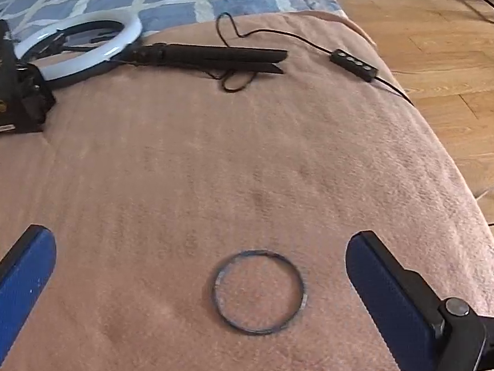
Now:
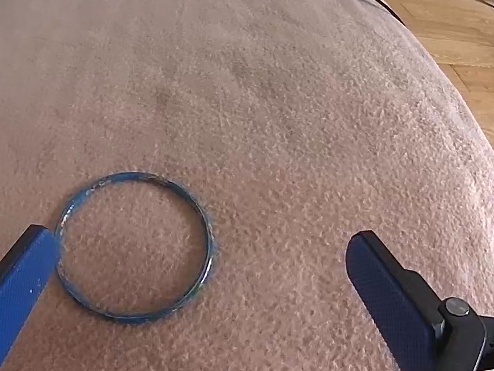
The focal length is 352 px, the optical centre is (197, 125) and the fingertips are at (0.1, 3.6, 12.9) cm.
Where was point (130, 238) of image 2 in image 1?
[259, 289]
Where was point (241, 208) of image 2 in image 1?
[318, 264]
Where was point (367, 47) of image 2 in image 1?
[385, 138]
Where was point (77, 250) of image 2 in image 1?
[229, 300]
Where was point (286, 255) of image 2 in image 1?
[344, 287]
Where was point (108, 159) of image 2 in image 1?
[235, 243]
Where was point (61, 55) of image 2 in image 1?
[172, 163]
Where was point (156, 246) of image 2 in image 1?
[274, 291]
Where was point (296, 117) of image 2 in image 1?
[342, 203]
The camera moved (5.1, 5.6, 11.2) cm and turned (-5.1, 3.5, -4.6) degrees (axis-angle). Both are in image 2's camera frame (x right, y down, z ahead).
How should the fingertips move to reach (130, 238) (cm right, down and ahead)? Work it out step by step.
Match in image 1: (259, 289)
Lens distortion: too large to triangulate
Depth by eye ~ 14.4 cm
Right of the camera ~ -2.9 cm
Down from the camera ~ 4.8 cm
Offset = (right, down, depth) - fingertips = (-2.9, 4.8, 14.4) - (0.1, 3.6, 12.9) = (-3.0, 1.2, 1.5) cm
Between the fingers? maybe
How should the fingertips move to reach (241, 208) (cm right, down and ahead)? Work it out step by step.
Match in image 1: (318, 264)
Lens distortion: too large to triangulate
Depth by eye ~ 15.3 cm
Right of the camera = (x - centre x) * depth / focal length = (241 - 197) * 15.3 / 352 = 1.9 cm
Down from the camera = (y - centre y) * depth / focal length = (208 - 125) * 15.3 / 352 = 3.6 cm
Offset = (right, down, depth) - fingertips = (1.9, 3.6, 15.3) - (0.1, 3.6, 12.9) = (1.8, 0.0, 2.4) cm
Between the fingers? no
